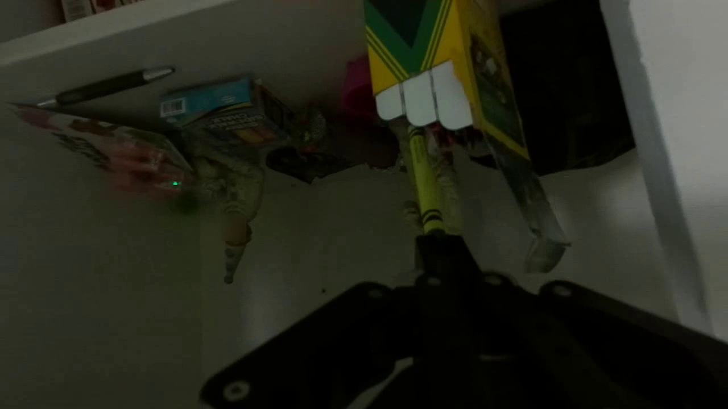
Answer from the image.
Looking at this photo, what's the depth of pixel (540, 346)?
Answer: 9.1cm
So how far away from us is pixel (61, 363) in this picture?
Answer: 45.2cm
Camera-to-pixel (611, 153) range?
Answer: 35.1cm
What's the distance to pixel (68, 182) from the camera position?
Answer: 48.7cm
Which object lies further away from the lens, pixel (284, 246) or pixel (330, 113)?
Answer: Pixel (284, 246)
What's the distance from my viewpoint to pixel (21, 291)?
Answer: 42.3cm
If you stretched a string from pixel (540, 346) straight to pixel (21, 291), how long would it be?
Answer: 51.3cm
